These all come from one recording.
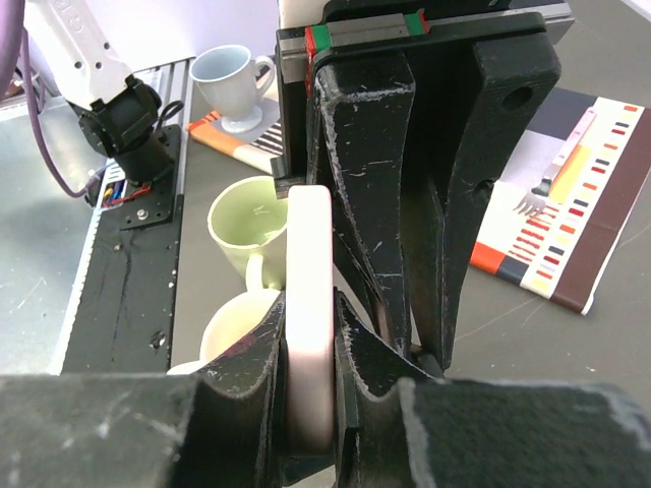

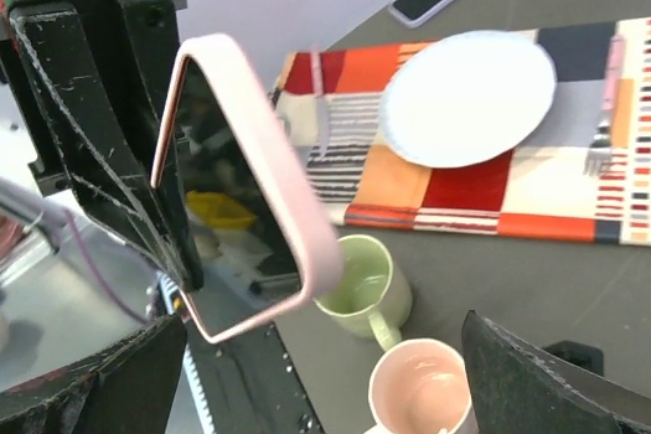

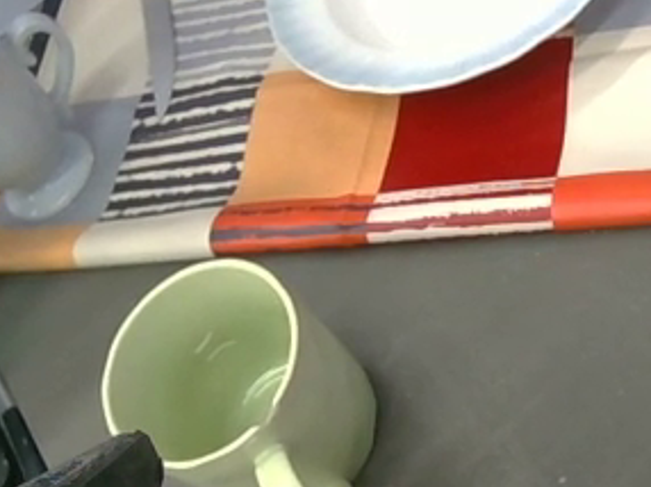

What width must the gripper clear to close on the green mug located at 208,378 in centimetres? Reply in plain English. Looks like 7.7 cm.
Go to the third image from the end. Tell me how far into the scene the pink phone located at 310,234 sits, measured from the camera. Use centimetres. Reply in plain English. Roughly 10.5 cm.
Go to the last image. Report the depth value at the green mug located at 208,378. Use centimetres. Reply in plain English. 39.9 cm from the camera.
